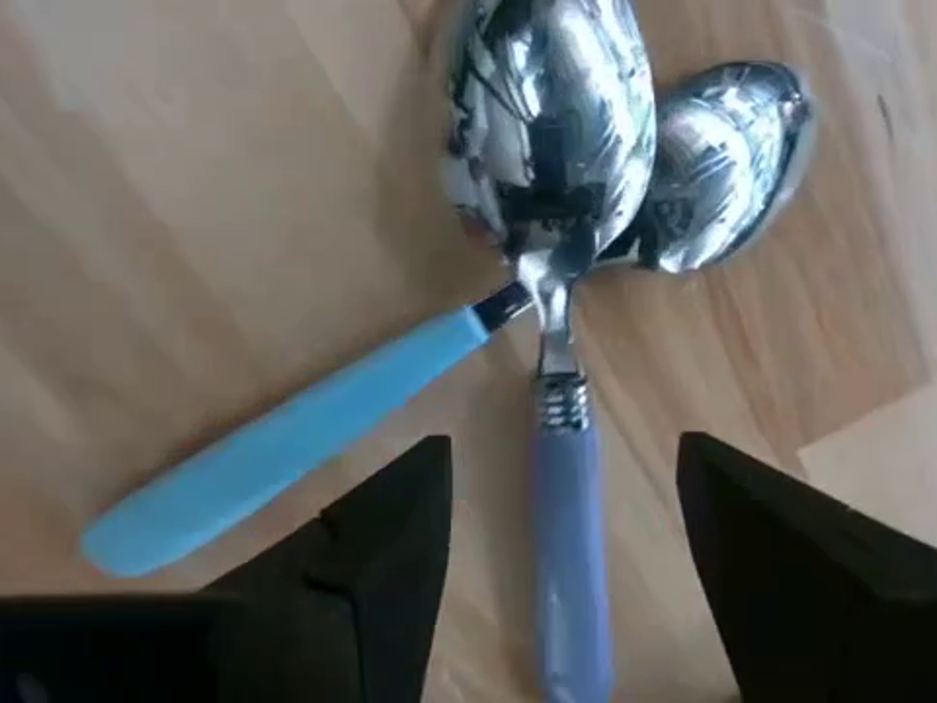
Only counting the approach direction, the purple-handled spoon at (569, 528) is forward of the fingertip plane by 2.1 cm.
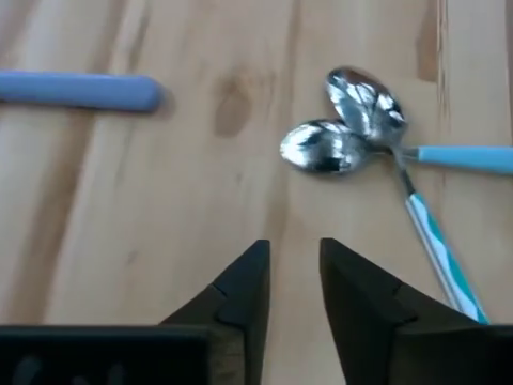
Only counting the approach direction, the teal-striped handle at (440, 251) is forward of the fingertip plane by 5.0 cm.
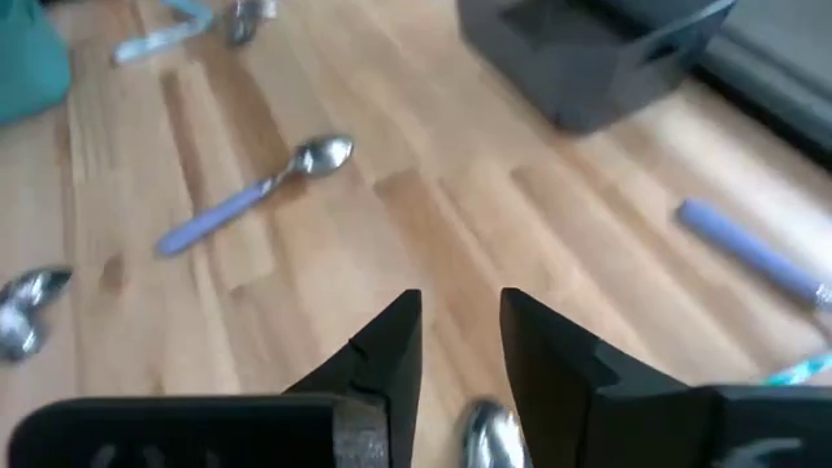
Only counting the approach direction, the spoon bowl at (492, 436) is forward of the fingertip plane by 8.1 cm.
